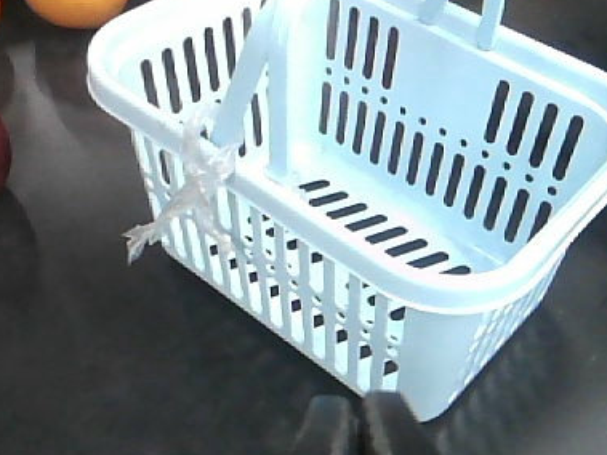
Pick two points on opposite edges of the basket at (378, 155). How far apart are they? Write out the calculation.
Real span ~ 24.6 cm
Endpoints: (190, 268), (554, 50)
Span in the image = sqrt((554 - 190)**2 + (268 - 50)**2) = 424 px
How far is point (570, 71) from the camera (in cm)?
43.0
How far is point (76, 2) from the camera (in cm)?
64.8
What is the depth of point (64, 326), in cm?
47.6
